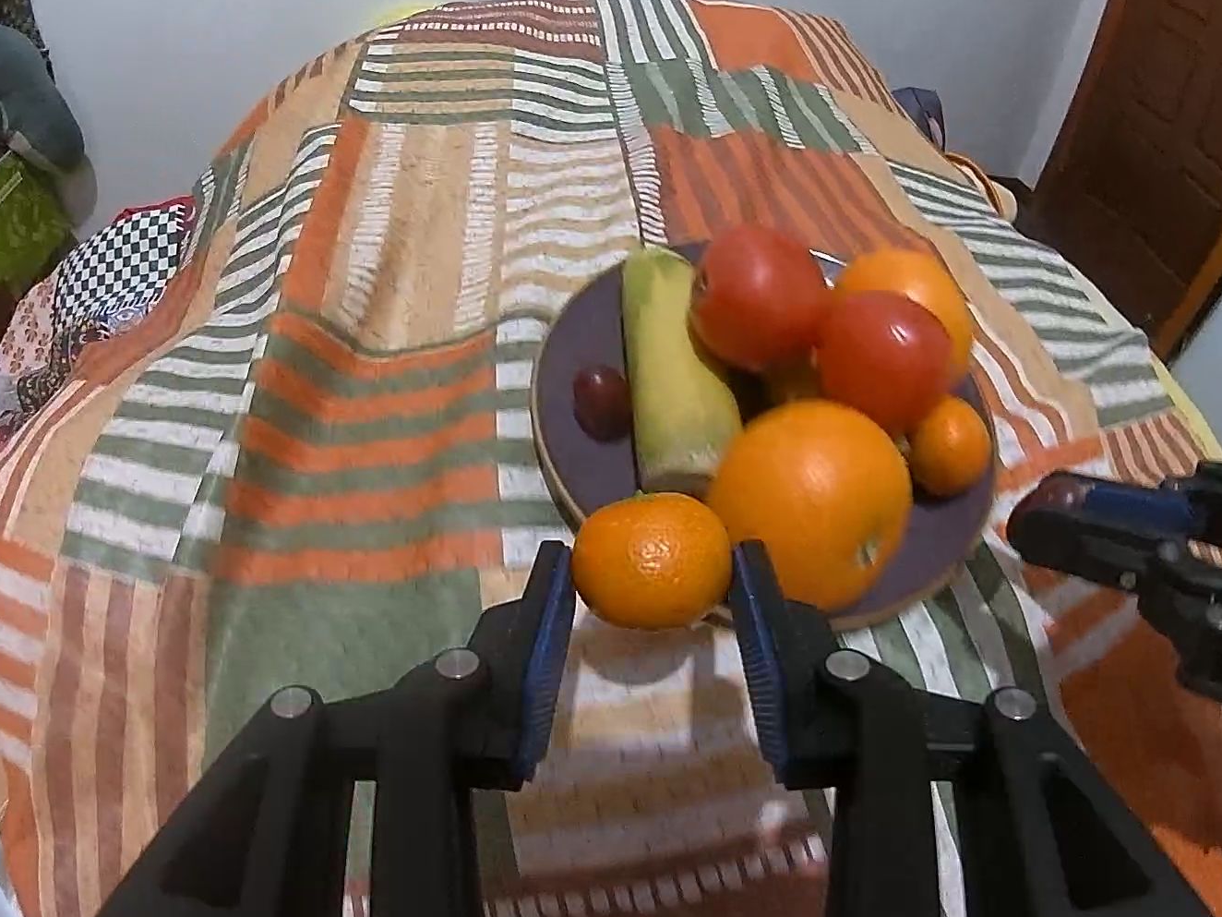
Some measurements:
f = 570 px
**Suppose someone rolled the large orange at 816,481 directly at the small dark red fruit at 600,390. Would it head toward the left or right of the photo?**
Left

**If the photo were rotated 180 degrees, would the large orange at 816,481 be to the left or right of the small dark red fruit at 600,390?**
Left

